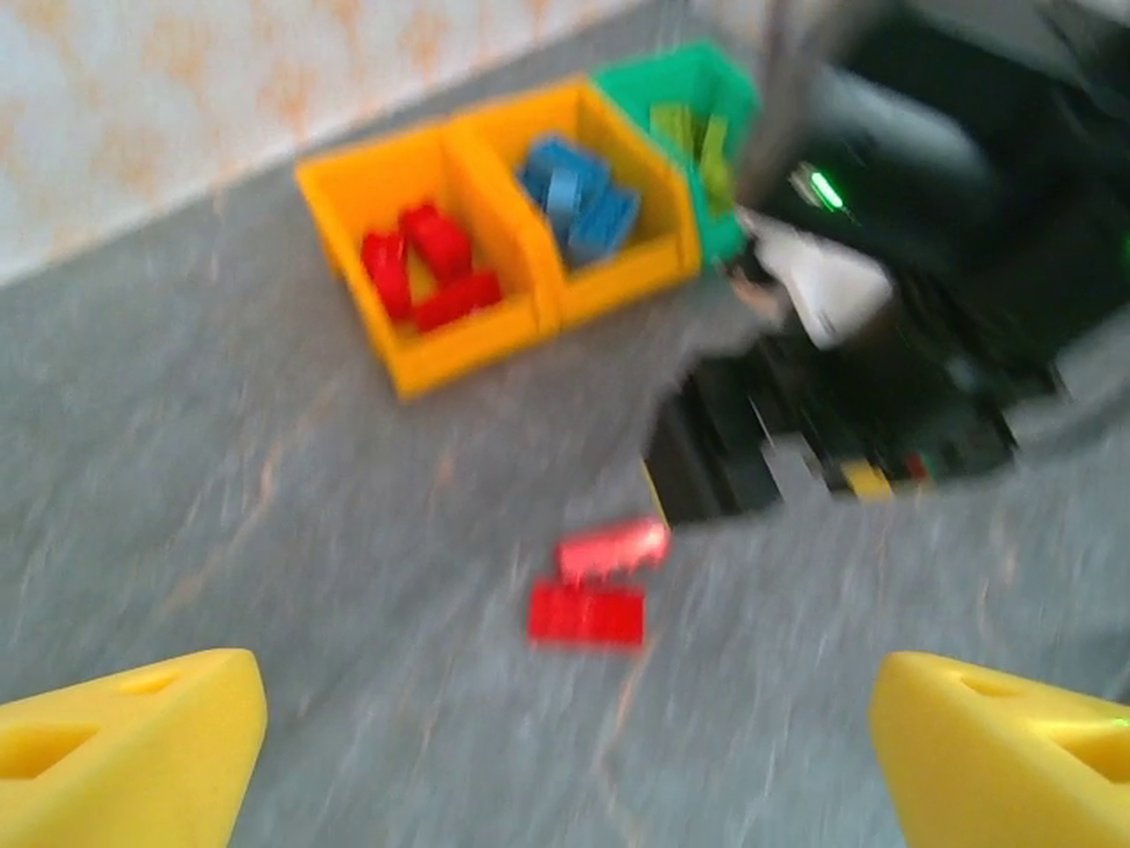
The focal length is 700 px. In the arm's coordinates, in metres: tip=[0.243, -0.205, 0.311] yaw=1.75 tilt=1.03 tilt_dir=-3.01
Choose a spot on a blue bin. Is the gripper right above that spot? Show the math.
Blue bin: at (624, 281)
Spot straight below the gripper: (530, 820)
Error right in the picture ~ 0.059 m
Error up in the picture ~ 0.332 m
Picture right, in the arm's axes = (cos(yaw), sin(yaw)) = (cos(1.75), sin(1.75)) = (-0.178, 0.984)
Picture up, in the arm's axes = (-sin(yaw), cos(yaw)) = (-0.984, -0.178)
Move = error right * picture right + error up * picture up = 0.059 * (-0.178, 0.984) + 0.332 * (-0.984, -0.178) = (-0.337, -0.001) m
Goal = tip + move = (0.243, -0.205) + (-0.337, -0.001) = (-0.094, -0.206) m
Distance to move = sqrt((-0.337)**2 + (-0.001)**2) = 0.337 m
Lined up (within 0.02 m)? 0.337 >= 0.02, so no
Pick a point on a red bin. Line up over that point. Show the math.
Red bin: at (463, 352)
Spot straight below the gripper: (530, 820)
Error right in the picture ~ -0.050 m
Error up in the picture ~ 0.267 m
Picture right, in the arm's axes = (cos(yaw), sin(yaw)) = (cos(1.75), sin(1.75)) = (-0.178, 0.984)
Picture up, in the arm's axes = (-sin(yaw), cos(yaw)) = (-0.984, -0.178)
Move = error right * picture right + error up * picture up = -0.050 * (-0.178, 0.984) + 0.267 * (-0.984, -0.178) = (-0.254, -0.097) m
Goal = tip + move = (0.243, -0.205) + (-0.254, -0.097) = (-0.011, -0.302) m
Distance to move = sqrt((-0.254)**2 + (-0.097)**2) = 0.272 m
Lined up to begin with (within 0.02 m)? 0.272 >= 0.02, so no
